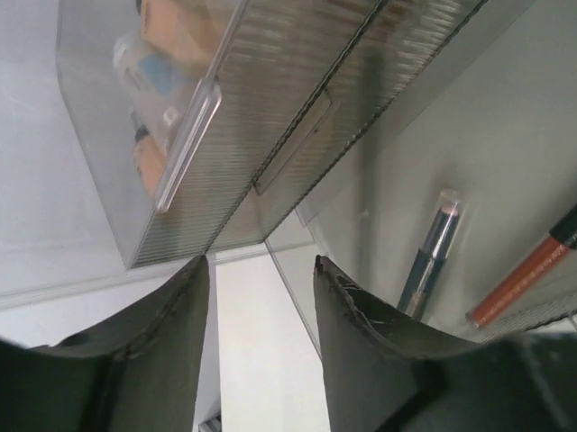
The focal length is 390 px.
I'd like the distance from the camera to pixel (12, 42). Answer in a sentence. Pixel (12, 42) has a depth from the camera of 373 mm.
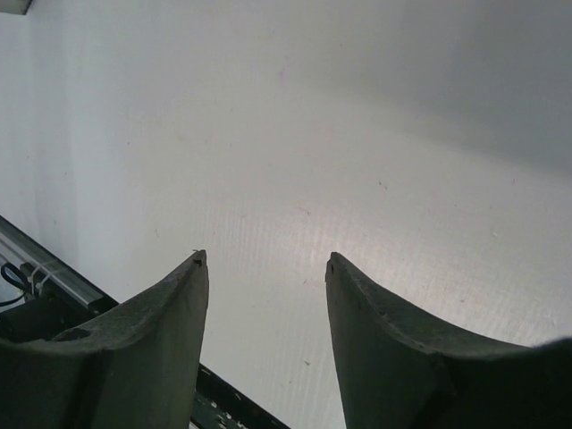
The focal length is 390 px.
I'd like the distance from the camera to the table @ (390, 179). Answer in a sentence. The table @ (390, 179) has a depth from the camera of 209 mm.
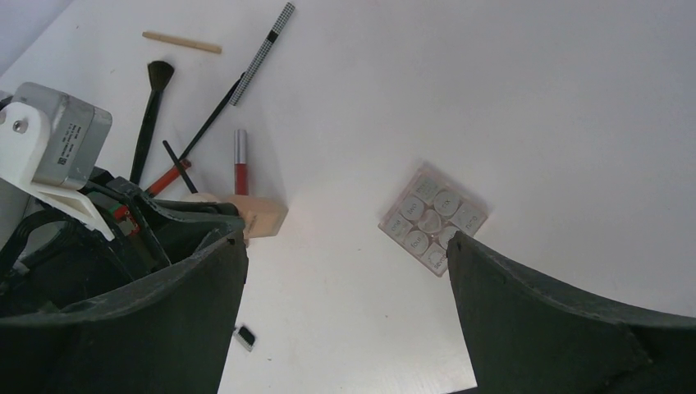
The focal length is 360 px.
I'd like the distance from the camera to pixel (342, 328). Answer in a sentence. Pixel (342, 328) has a depth from the camera of 337 mm.
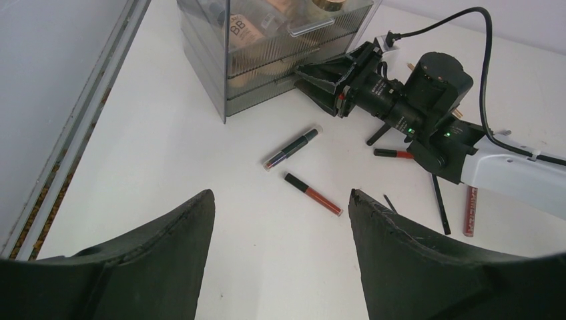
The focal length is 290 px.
I'd like the distance from the camera to pixel (171, 257). Answer in a sentence. Pixel (171, 257) has a depth from the camera of 92 mm.
